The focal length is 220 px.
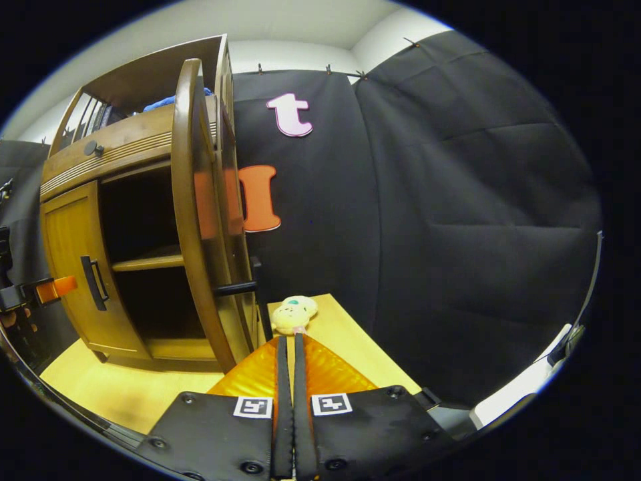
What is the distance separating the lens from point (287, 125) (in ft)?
2.966

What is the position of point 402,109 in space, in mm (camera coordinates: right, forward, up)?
(442, 813, 717)

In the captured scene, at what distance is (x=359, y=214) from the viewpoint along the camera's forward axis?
1.063 metres

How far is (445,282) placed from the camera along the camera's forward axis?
0.772 m

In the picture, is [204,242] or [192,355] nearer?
[204,242]

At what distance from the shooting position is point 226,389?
6.5cm

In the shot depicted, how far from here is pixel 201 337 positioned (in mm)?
492

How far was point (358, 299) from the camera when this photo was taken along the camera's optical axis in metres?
1.117

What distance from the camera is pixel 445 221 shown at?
762mm

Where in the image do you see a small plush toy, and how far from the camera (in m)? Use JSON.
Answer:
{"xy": [294, 314], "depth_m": 0.727}

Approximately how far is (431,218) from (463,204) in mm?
174

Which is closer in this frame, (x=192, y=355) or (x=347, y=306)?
(x=192, y=355)

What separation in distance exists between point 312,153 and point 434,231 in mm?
688

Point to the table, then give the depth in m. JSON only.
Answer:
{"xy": [348, 341], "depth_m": 0.635}

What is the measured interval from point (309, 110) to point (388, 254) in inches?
36.68

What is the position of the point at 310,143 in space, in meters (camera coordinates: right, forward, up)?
(-0.029, 0.958, 0.543)

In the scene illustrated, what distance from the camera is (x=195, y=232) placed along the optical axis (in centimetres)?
10.5

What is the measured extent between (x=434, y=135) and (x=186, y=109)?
3.120 ft

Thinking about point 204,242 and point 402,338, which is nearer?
point 204,242
